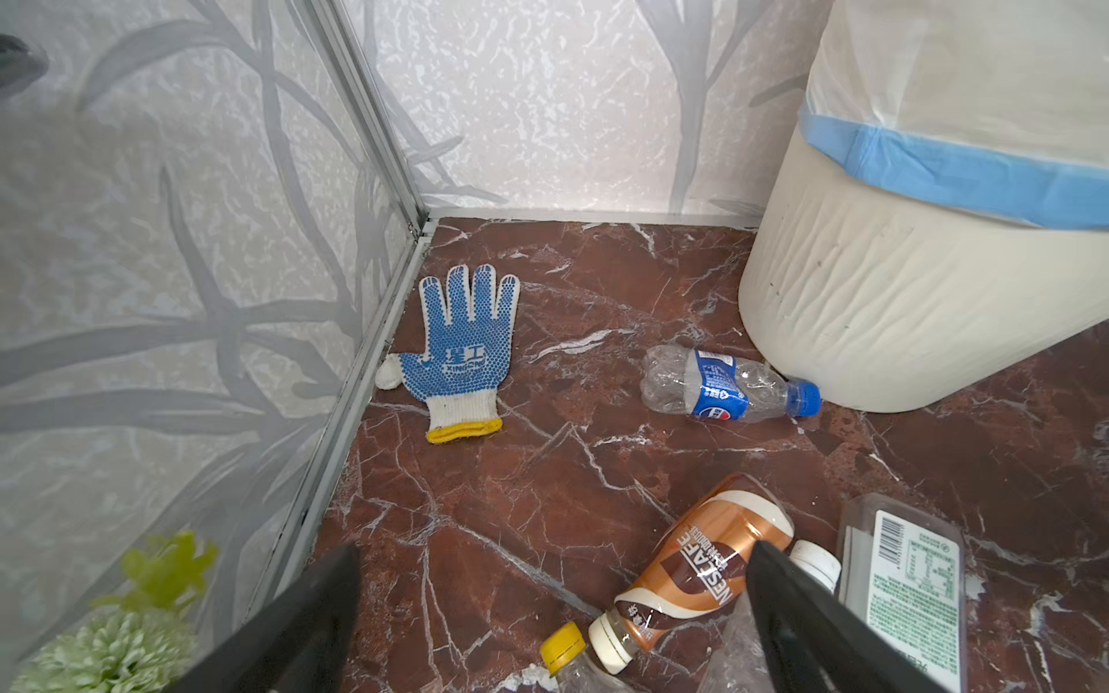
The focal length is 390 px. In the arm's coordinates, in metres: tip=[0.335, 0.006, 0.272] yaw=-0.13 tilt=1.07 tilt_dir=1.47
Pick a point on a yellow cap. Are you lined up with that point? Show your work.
Yellow cap: pixel (564, 645)
Spot straight below the gripper: (572, 613)
Offset right in the image ≈ -0.006 m
Offset up in the image ≈ -0.019 m
Image right, in the arm's axes = (cos(yaw), sin(yaw)) = (cos(-0.13), sin(-0.13)) = (0.992, -0.130)
Image up, in the arm's axes = (-sin(yaw), cos(yaw)) = (0.130, 0.992)
Move = offset right × image right + offset up × image up = -0.006 × (0.992, -0.130) + (-0.019) × (0.130, 0.992) = (-0.008, -0.018) m
Goal = tip + move = (0.335, 0.006) + (-0.008, -0.018) = (0.327, -0.012) m
Distance to move = √((-0.008)² + (-0.018)²) = 0.01970 m
Lined up (within 0.02 m)? 0.01970 < 0.02, so yes
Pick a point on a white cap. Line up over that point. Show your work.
White cap: pixel (810, 556)
Spot straight below the gripper: (572, 613)
Offset right in the image ≈ 0.174 m
Offset up in the image ≈ 0.028 m
Image right, in the arm's axes = (cos(yaw), sin(yaw)) = (cos(-0.13), sin(-0.13)) = (0.992, -0.130)
Image up, in the arm's axes = (-sin(yaw), cos(yaw)) = (0.130, 0.992)
Move = offset right × image right + offset up × image up = 0.174 × (0.992, -0.130) + 0.028 × (0.130, 0.992) = (0.176, 0.005) m
Goal = tip + move = (0.335, 0.006) + (0.176, 0.005) = (0.511, 0.011) m
Distance to move = √(0.176² + 0.005²) = 0.176 m
Already lined up (within 0.02 m)? 0.176 ≥ 0.02, so no
